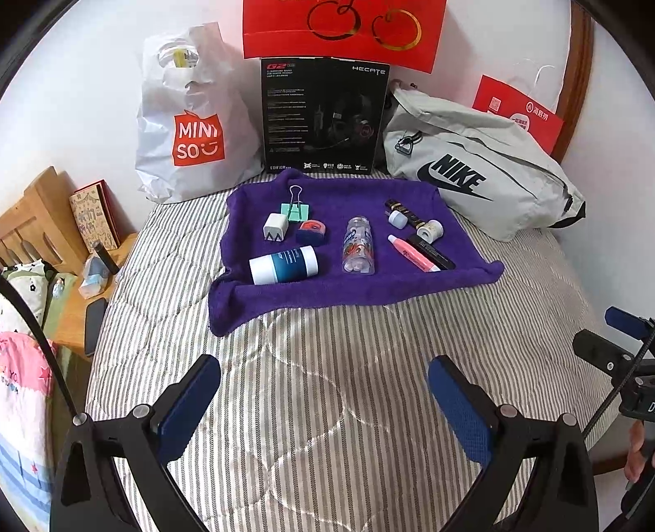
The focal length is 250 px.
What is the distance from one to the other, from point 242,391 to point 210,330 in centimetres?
7.1

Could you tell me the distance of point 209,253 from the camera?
335 millimetres

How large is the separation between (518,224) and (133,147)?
84.2cm

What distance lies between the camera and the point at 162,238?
351 millimetres

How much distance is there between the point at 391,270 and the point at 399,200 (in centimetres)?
15.9

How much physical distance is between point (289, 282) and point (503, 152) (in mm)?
409

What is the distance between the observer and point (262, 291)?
259mm

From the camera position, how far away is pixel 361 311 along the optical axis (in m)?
0.289

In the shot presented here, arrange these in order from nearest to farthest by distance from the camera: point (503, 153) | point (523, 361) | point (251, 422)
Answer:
point (251, 422), point (523, 361), point (503, 153)

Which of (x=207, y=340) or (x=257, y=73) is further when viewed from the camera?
(x=257, y=73)

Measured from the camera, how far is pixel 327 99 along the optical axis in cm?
36.4

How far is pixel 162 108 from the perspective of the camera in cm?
26.9

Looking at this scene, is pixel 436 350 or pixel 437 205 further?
pixel 437 205

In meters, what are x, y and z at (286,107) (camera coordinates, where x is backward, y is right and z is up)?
(-0.368, -0.068, 0.272)

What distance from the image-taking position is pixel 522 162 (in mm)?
306

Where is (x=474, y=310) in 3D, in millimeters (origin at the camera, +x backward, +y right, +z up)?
(-297, 198, -57)

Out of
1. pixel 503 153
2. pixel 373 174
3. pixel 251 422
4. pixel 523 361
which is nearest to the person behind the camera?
pixel 251 422

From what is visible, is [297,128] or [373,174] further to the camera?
[373,174]

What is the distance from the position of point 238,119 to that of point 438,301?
397 mm

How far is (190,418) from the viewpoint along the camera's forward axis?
0.071 metres

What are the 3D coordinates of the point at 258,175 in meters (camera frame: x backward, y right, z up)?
(-0.470, -0.137, 0.182)

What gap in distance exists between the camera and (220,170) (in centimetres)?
37.9

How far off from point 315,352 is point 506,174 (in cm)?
40.6
